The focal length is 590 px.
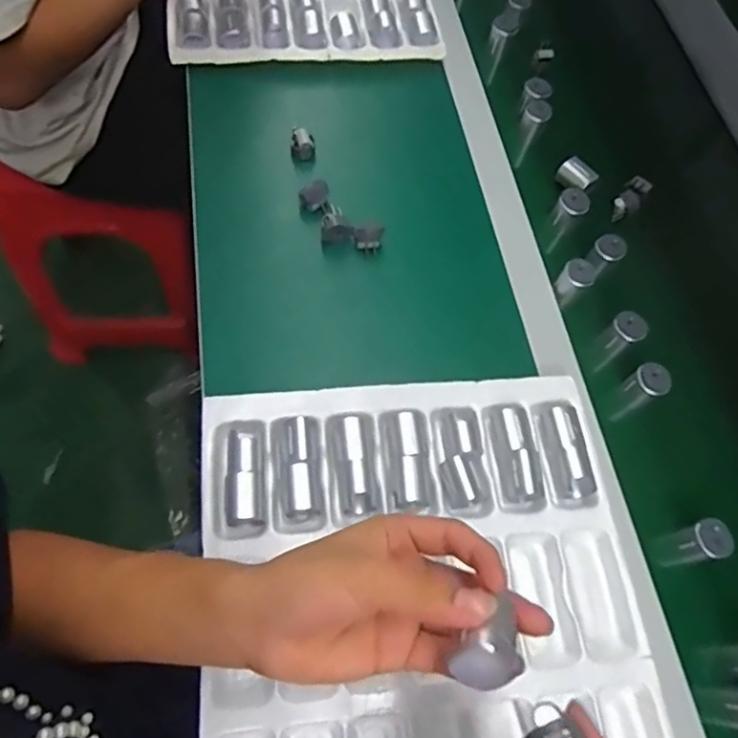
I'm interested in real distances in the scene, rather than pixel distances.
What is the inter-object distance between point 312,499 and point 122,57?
2.120 feet

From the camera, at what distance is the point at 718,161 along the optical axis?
2.313 feet

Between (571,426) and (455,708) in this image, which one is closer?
(455,708)

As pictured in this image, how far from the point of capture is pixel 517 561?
457 mm

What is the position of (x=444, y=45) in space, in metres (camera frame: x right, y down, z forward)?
(0.087, -0.375, 0.687)

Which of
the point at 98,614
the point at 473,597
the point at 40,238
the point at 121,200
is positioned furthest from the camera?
the point at 40,238

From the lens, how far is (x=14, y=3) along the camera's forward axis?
0.542 meters

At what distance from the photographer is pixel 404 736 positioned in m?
0.404

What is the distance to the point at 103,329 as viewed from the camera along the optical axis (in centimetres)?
114.3

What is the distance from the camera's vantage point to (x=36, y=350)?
1206 millimetres

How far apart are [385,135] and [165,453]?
0.824m

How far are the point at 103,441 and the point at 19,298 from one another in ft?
1.129

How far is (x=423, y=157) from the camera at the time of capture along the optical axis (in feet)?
2.204

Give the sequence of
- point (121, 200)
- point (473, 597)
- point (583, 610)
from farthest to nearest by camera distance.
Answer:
point (121, 200) → point (583, 610) → point (473, 597)

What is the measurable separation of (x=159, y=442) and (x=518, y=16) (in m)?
0.983

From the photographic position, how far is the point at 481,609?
27.5cm

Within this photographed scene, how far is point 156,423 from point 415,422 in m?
0.897

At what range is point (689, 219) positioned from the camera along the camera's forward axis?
27.73 inches

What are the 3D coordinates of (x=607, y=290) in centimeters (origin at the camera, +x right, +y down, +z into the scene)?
(29.1, -9.6, 72.3)

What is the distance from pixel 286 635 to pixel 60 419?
105.9 centimetres

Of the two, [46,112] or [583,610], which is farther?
[46,112]

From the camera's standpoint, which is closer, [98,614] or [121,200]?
[98,614]

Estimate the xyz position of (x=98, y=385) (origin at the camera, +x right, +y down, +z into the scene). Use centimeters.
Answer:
(-55.8, 3.5, 122.3)
